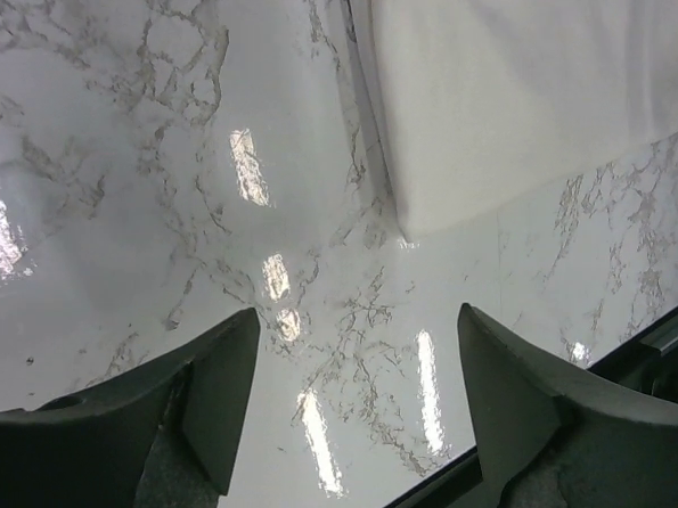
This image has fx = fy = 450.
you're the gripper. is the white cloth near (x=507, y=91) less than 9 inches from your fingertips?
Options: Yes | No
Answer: Yes
